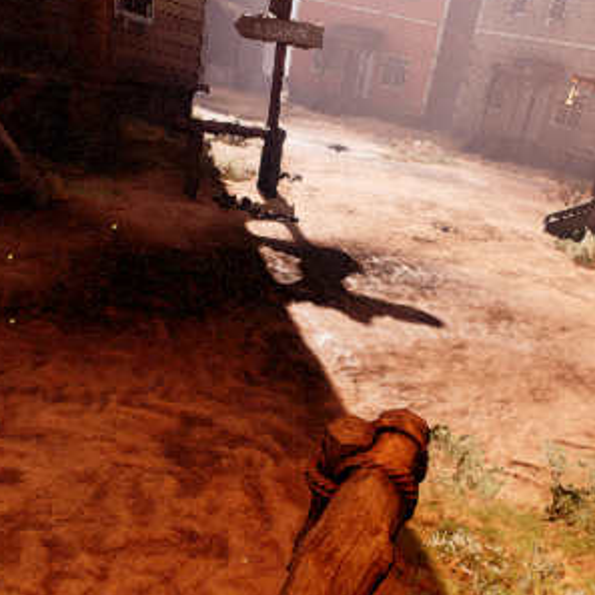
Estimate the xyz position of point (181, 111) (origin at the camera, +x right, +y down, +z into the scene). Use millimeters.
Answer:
(-2198, -3536, 14133)

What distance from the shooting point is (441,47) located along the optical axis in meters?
34.3

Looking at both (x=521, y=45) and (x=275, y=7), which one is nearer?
(x=275, y=7)

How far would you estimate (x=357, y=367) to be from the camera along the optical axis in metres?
4.32

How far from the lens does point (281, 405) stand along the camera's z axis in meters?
3.63

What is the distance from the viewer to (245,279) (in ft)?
19.2

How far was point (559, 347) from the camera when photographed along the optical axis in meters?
5.54

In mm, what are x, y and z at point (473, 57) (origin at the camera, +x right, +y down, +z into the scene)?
(8704, -11201, 32751)

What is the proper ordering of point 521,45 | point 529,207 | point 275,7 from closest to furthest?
point 275,7
point 529,207
point 521,45

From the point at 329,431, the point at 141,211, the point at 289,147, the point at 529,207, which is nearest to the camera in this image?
the point at 329,431

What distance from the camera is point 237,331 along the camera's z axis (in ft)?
15.1

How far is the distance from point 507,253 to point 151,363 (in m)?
6.72

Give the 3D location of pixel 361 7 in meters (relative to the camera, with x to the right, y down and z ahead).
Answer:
(3.54, -14.14, 35.45)

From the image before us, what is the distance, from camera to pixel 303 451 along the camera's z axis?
318 centimetres

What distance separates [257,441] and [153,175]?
7009mm

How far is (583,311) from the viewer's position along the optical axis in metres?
6.91

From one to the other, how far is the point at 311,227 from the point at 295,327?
145 inches

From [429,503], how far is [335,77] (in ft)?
118

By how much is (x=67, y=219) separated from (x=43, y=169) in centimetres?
200

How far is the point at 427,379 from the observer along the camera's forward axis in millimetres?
4344

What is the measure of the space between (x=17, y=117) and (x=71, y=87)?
0.75m

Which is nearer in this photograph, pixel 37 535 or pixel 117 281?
pixel 37 535
